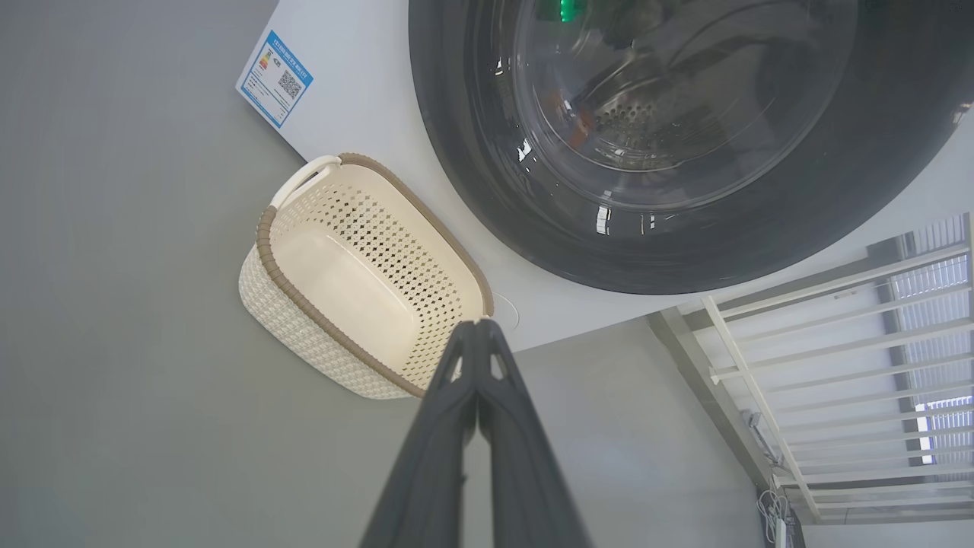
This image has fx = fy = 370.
After a top-bottom mirror of this image, would the washing machine at [660, 151] sit in the left or right half?
Right.
Should a planner that only sees the right half of the picture be able to grasp the washing machine at [660, 151]?
Yes.
